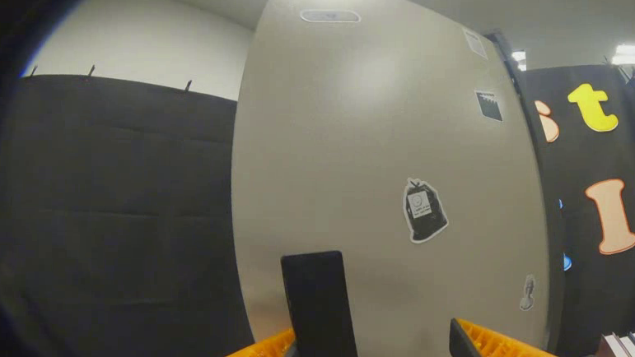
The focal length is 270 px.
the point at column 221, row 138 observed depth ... 119.5 centimeters
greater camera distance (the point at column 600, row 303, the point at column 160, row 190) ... the point at column 160, row 190
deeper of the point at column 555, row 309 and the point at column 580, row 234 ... the point at column 580, row 234
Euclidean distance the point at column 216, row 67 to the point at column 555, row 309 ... 216.6 centimeters
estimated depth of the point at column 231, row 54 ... 184.7 centimeters
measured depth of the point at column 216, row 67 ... 171.5 centimeters
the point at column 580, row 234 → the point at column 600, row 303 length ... 28.3 centimeters
